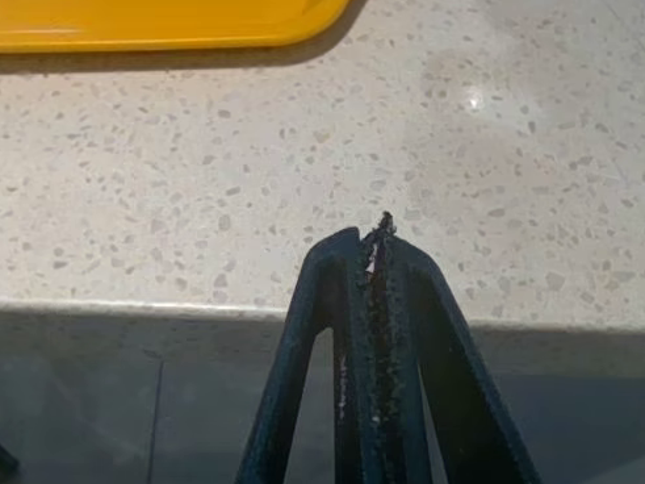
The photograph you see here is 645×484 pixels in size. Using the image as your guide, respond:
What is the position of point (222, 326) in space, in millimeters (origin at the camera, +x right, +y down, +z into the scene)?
(-25, 21, 211)

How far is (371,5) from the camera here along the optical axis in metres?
0.260

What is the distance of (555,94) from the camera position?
0.246m

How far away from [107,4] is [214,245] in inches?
3.77

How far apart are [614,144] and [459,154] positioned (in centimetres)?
4.3

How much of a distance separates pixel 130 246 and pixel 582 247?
115 millimetres

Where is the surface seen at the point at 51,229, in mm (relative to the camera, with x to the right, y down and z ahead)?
(-69, -3, 214)

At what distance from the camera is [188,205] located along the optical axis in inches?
8.60

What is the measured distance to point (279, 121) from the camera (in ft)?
0.766

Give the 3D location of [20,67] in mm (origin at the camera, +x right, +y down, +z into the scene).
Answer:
(-88, -50, 246)

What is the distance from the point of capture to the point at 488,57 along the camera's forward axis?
0.252 m

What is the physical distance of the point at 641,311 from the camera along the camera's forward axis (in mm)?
213

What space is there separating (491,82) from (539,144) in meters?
0.024

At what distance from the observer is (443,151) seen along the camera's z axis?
0.234 m

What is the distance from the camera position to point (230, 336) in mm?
215

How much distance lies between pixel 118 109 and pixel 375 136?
7.0 centimetres

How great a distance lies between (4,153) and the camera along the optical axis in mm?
226
